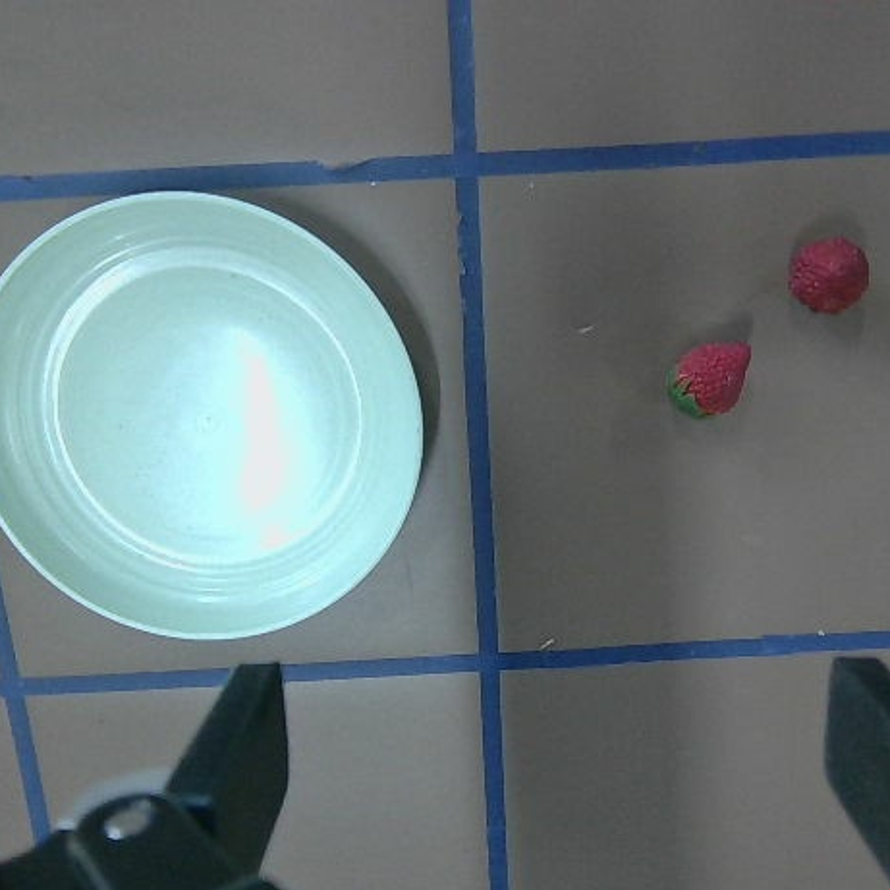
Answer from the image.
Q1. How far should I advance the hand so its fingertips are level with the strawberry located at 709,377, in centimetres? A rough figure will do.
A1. Approximately 25cm.

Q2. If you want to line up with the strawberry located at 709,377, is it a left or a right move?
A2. Right.

